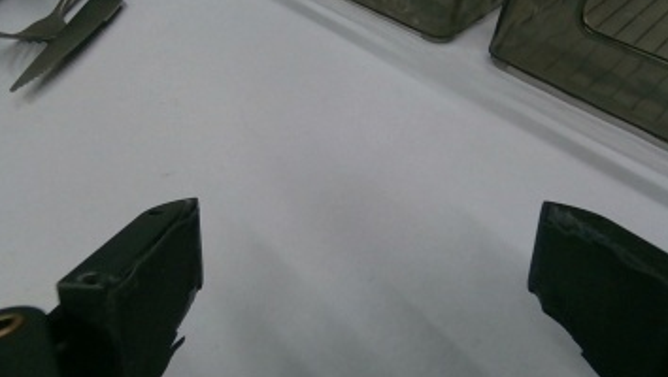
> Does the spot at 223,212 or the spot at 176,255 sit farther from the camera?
The spot at 223,212.
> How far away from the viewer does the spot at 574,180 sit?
About 16.0 cm.
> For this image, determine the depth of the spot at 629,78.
About 16.7 cm.
